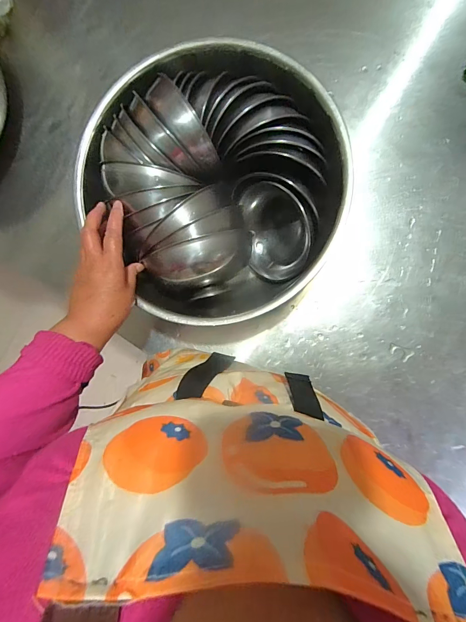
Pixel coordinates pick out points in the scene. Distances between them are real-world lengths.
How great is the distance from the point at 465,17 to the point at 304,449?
0.684 m

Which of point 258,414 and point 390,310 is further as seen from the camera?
point 390,310

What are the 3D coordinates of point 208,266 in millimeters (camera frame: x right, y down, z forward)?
(-34, -62, 464)

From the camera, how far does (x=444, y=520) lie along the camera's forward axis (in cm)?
22.1

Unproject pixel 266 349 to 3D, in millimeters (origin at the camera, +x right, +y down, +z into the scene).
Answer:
(57, 65, 564)

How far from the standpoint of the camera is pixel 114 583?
0.145 m

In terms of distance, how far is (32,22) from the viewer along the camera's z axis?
0.634 meters

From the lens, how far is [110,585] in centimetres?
14.5

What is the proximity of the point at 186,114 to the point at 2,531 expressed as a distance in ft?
1.449

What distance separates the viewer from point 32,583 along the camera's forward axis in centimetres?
14.5

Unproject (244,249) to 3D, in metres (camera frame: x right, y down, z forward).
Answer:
(0.017, -0.087, 0.469)

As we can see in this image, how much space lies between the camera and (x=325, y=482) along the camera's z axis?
0.635ft

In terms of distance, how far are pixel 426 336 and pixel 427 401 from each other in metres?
0.104

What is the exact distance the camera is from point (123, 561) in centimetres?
15.4

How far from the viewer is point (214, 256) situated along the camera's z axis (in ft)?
1.506

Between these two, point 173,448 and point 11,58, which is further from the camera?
point 11,58

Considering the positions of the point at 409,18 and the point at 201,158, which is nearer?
the point at 201,158

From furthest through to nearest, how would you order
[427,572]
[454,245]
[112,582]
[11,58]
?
1. [11,58]
2. [454,245]
3. [427,572]
4. [112,582]

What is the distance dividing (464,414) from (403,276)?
0.239m

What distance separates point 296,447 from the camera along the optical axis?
21.7 centimetres

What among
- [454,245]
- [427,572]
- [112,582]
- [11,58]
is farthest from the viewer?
[11,58]

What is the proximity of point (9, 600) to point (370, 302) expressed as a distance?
1.725ft

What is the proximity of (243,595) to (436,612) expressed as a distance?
100mm
